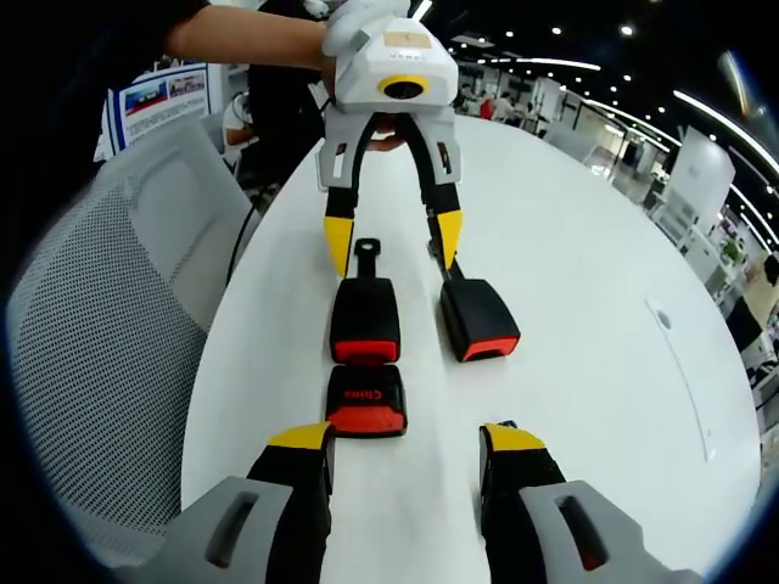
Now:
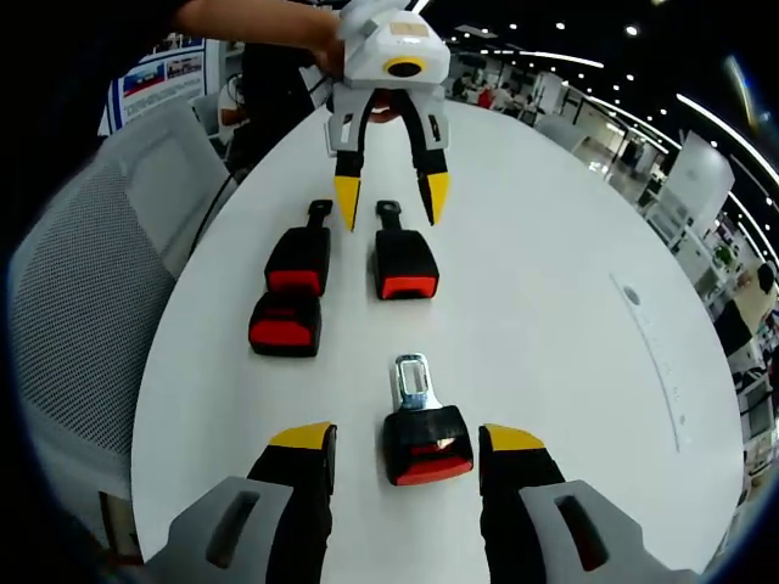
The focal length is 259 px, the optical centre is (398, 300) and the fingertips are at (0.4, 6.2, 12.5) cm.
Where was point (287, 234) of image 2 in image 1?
[342, 288]
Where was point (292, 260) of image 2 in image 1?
[362, 327]
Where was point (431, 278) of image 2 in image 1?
[513, 338]
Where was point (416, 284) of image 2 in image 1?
[498, 345]
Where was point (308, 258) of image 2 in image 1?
[381, 325]
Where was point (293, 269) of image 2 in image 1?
[366, 339]
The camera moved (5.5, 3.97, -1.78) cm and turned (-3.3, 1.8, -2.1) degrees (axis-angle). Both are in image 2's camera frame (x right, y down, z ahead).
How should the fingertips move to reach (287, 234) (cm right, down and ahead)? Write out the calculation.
Same point in image 1: (342, 288)
Lens distortion: too large to triangulate
Depth by eye ≈ 22.3 cm
Right of the camera ≈ -10.4 cm
Down from the camera ≈ -6.3 cm
Offset = (right, down, depth) - fingertips = (-10.4, -6.3, 22.3) - (0.4, 6.2, 12.5) = (-10.8, -12.5, 9.8) cm
Between the fingers? no
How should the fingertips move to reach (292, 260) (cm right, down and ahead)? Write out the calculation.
Same point in image 1: (362, 327)
Lens distortion: too large to triangulate
Depth by eye ≈ 19.6 cm
Right of the camera ≈ -8.6 cm
Down from the camera ≈ -3.2 cm
Offset = (right, down, depth) - fingertips = (-8.6, -3.2, 19.6) - (0.4, 6.2, 12.5) = (-9.0, -9.4, 7.1) cm
Between the fingers? no
